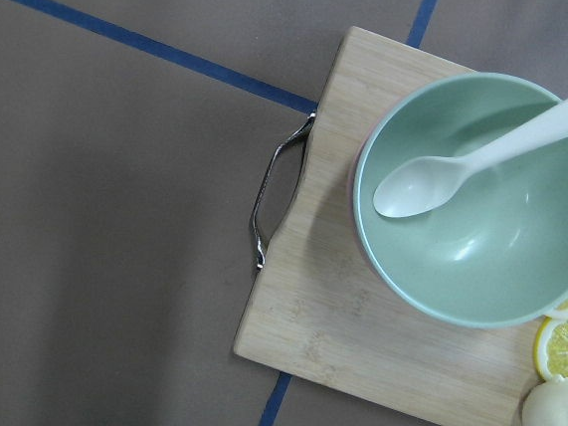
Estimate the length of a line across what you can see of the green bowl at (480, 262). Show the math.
Actual span ≈ 13.2 cm
Edge pixels: (460, 76), (460, 324)
Apparent span = 324 - 76 = 248 px
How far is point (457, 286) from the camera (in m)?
0.276
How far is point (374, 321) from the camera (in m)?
0.318
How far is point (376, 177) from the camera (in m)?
0.283
